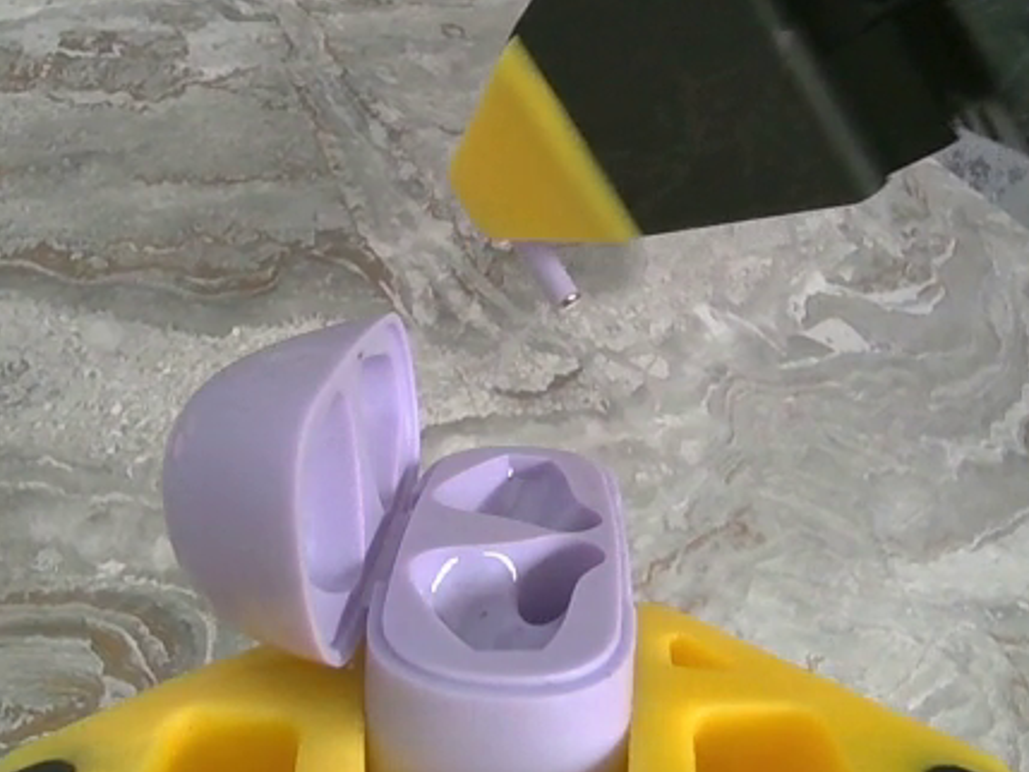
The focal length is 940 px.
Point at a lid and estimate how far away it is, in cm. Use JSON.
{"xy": [296, 447], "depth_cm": 6.3}
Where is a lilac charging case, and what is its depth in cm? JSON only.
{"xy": [478, 571], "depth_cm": 7.0}
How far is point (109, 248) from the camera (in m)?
0.30
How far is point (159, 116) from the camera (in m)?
0.35
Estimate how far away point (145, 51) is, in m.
0.37
